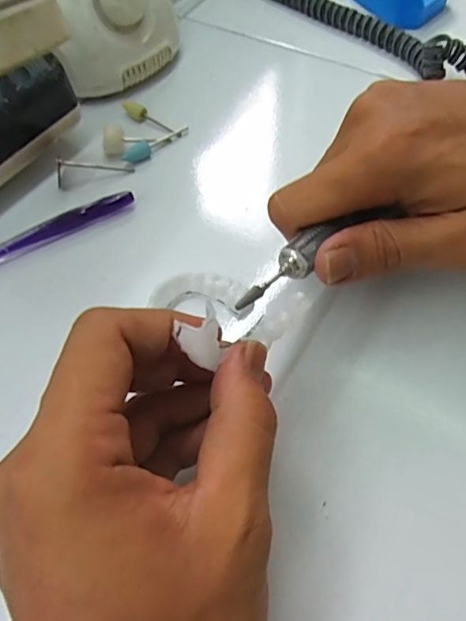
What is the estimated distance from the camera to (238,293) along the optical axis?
9.65 inches

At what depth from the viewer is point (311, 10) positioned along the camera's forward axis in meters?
0.384

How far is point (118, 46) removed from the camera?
322 millimetres

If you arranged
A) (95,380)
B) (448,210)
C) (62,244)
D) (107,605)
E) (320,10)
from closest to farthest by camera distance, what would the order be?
1. (107,605)
2. (95,380)
3. (448,210)
4. (62,244)
5. (320,10)

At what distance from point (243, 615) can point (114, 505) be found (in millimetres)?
46

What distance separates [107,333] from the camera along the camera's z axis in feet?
0.485

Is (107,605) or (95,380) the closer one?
(107,605)

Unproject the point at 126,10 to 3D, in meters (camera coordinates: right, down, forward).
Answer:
(-0.069, -0.193, 0.308)

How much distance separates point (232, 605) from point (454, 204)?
16.5 cm

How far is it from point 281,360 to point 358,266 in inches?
2.26

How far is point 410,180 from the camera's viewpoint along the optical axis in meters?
0.194

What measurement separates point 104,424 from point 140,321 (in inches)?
1.49

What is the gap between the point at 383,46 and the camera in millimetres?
359

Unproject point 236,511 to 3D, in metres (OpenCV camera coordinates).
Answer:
(0.001, 0.058, 0.139)

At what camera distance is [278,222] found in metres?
0.220

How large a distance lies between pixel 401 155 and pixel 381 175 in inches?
0.41

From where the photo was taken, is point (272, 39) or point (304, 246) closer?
point (304, 246)

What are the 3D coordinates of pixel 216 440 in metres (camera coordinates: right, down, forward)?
(-0.005, 0.042, 0.154)

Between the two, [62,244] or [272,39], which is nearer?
[62,244]

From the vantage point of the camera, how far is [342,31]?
373 mm

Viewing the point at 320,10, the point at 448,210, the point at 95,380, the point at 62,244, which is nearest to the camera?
the point at 95,380

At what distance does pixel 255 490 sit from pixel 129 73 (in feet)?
0.989

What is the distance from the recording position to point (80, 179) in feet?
0.987
